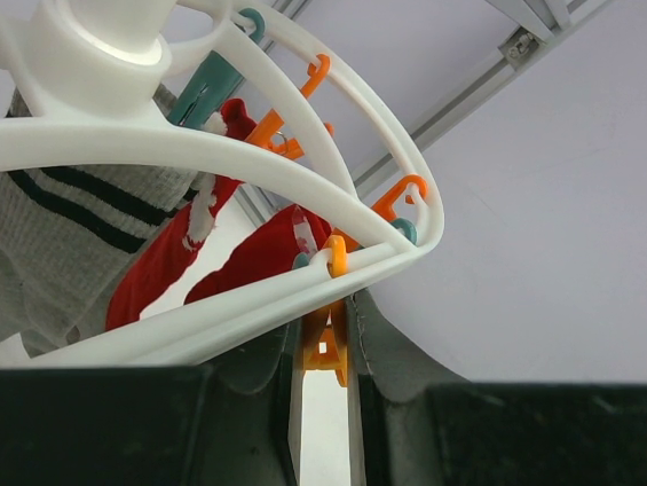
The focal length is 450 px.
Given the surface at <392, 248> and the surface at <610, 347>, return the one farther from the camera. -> surface at <610, 347>
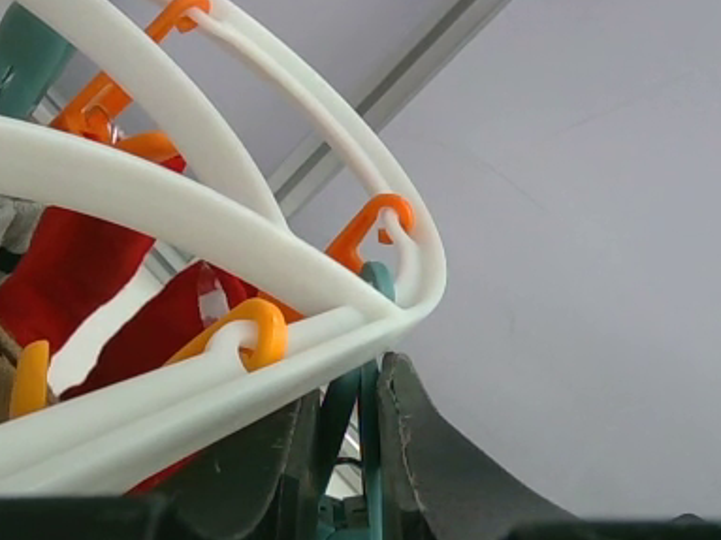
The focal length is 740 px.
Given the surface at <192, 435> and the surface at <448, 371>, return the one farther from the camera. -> surface at <448, 371>
